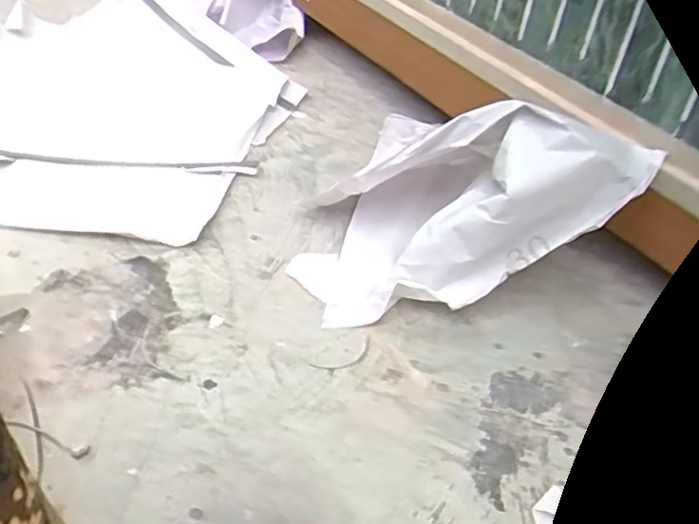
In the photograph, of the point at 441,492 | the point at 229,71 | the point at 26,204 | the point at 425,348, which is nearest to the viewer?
the point at 441,492

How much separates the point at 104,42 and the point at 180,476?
2.877ft

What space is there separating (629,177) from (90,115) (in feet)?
2.932

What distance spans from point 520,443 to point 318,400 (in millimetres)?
184

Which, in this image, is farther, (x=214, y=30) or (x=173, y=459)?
(x=214, y=30)

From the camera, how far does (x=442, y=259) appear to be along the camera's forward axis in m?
0.700

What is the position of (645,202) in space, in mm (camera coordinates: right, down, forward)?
(298, -60, 684)

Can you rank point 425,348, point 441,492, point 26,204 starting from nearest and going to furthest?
1. point 441,492
2. point 425,348
3. point 26,204

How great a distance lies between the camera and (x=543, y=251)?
2.228ft

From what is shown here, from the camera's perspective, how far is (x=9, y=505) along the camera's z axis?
27.2 centimetres

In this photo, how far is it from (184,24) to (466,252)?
2.479 ft

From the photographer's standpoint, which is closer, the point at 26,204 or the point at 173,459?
the point at 173,459

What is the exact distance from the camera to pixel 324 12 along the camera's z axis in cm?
110.4

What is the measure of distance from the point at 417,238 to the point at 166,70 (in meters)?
0.643

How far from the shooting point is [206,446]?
57.6 centimetres

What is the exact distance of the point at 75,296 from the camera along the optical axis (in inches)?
27.58

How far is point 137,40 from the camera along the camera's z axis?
1.168m

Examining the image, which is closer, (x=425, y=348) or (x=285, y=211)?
(x=425, y=348)

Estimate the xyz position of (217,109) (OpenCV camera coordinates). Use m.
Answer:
(-0.206, -0.237, 1.056)

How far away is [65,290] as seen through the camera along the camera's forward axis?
70.7cm

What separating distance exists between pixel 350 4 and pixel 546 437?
72.0 cm

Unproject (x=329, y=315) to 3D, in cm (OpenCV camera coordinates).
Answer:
(-2.1, 5.5, 70.3)

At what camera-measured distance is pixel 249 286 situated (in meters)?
0.729
